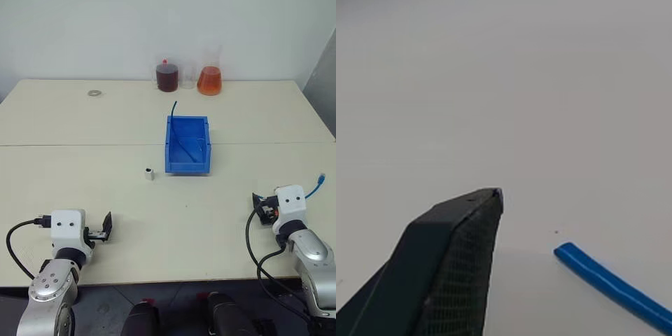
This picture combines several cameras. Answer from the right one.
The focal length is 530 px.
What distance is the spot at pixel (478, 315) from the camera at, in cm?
8.6
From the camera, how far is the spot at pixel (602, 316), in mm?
132
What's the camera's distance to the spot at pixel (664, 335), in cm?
13.0
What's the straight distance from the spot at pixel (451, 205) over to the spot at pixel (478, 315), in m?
0.018
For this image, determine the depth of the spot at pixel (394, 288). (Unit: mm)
69
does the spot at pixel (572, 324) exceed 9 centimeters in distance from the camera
yes
